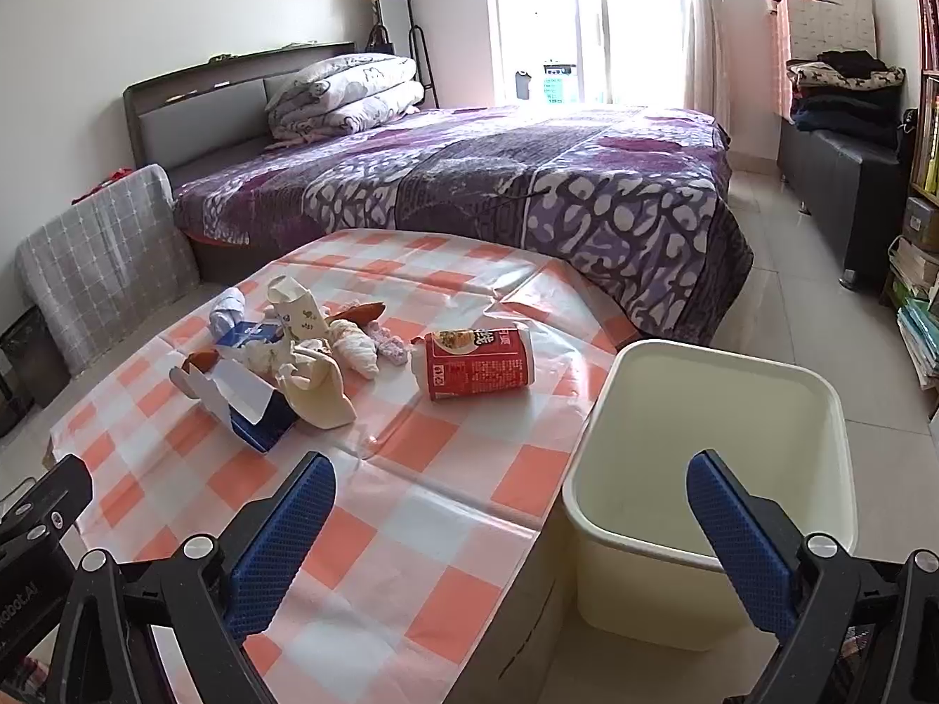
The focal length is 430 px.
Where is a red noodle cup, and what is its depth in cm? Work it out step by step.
Position in the image: (468, 361)
Endpoints: (412, 368), (532, 354)
Span in pixels = √((532 − 412)² + (368 − 354)²) = 121 px
Real span ≈ 10.0 cm
Distance = focal length × real span / span in pixels = 430 × 10.0 / 121 = 35.5 cm
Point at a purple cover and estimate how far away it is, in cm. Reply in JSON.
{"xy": [620, 194], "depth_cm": 59.1}
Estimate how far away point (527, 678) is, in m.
0.301
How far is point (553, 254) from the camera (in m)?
0.644
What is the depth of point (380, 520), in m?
0.268
